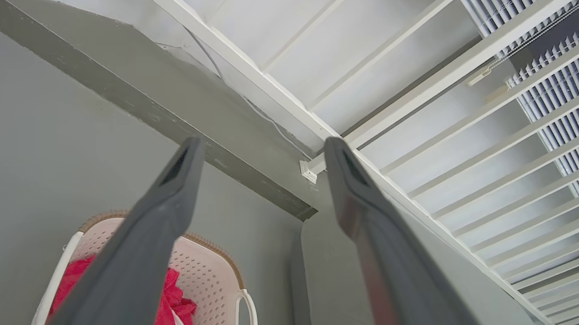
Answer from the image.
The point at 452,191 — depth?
Its depth is about 127.6 cm.
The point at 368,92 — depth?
Its depth is about 111.1 cm.
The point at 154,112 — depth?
Its depth is about 69.0 cm.
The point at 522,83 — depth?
Its depth is about 92.3 cm.
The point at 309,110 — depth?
Its depth is about 89.5 cm.
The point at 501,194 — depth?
Its depth is about 126.8 cm.
